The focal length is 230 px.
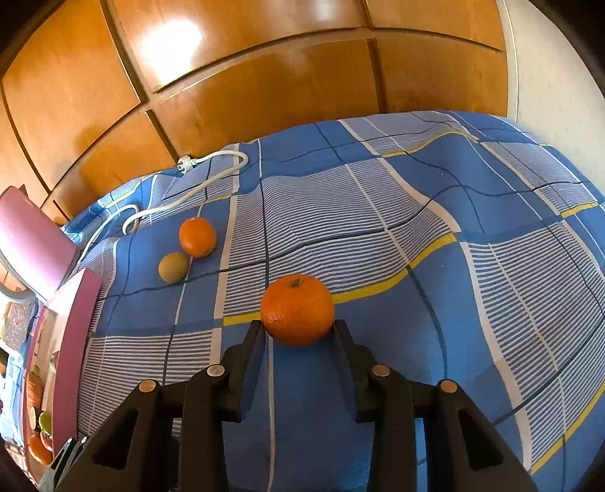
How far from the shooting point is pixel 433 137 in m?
0.219

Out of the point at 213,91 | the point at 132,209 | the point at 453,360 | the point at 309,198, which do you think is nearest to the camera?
the point at 453,360

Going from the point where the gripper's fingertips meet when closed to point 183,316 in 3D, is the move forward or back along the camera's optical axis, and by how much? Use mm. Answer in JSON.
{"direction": "forward", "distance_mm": 30}

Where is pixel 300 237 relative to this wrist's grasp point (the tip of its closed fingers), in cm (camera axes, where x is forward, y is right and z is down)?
(4.8, 0.2, -5.7)

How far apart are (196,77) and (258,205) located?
27.3cm

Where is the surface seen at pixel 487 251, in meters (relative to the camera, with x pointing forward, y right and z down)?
(0.122, 0.133, -0.009)

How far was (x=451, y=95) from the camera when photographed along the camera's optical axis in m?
0.295

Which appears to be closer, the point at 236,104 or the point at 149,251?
the point at 149,251

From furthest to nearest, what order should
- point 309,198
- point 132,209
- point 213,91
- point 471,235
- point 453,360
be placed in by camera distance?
point 132,209 > point 213,91 > point 309,198 > point 471,235 > point 453,360

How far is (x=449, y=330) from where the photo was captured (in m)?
0.099

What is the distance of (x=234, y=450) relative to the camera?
0.089 meters

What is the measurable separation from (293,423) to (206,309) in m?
0.102

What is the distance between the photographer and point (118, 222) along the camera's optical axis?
0.321 metres

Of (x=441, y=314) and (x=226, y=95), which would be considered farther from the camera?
(x=226, y=95)

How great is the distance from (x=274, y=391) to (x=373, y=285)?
8.2 cm

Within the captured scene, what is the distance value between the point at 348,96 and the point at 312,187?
24.3cm

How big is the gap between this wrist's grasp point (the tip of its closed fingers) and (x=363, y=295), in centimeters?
4.2

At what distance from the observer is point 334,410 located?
0.093m

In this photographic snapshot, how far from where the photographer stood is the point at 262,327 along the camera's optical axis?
0.374ft

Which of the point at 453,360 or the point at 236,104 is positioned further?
the point at 236,104

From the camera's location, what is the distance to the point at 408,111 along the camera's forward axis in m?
0.331

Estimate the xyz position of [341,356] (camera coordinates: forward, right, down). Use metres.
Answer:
(0.093, 0.019, 0.039)

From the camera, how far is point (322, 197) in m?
0.202

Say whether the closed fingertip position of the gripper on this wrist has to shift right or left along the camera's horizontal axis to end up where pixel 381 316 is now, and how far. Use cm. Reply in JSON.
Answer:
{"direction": "right", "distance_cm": 4.4}

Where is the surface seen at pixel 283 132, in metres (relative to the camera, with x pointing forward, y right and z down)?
(0.321, -0.021, -0.204)

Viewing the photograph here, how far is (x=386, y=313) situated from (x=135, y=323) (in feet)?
0.659

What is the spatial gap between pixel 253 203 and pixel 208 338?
0.137 metres
